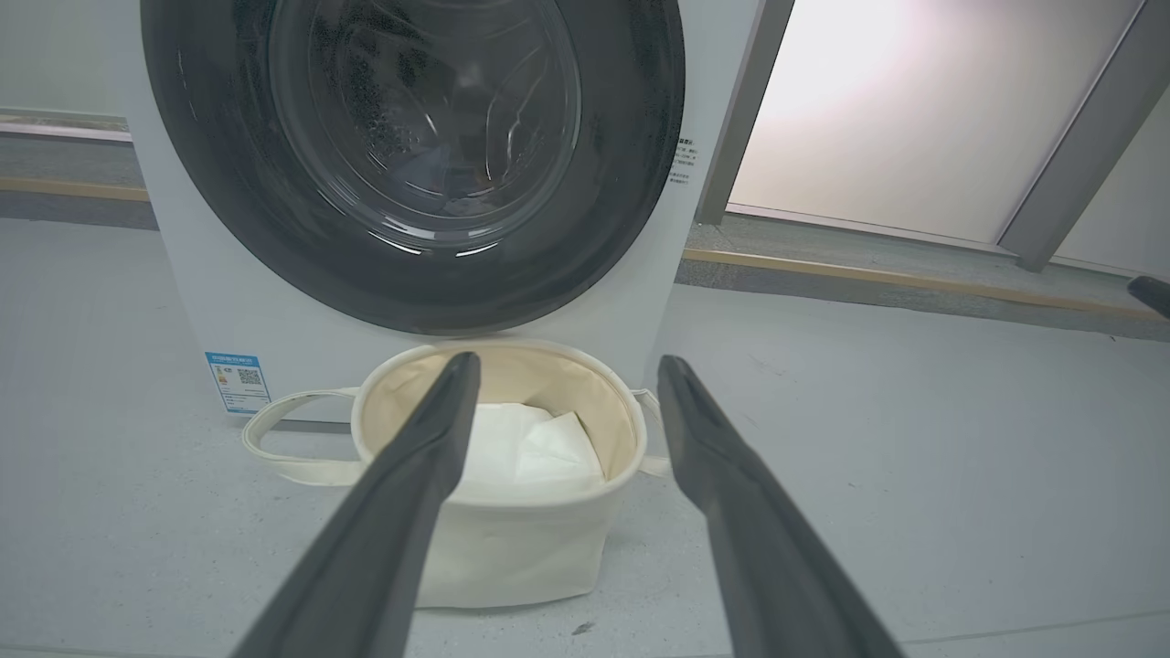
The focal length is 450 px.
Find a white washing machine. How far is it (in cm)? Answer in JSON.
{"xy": [376, 227], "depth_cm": 52.2}
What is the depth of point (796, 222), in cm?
168.7
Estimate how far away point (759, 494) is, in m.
0.061
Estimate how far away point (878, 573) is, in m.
0.640
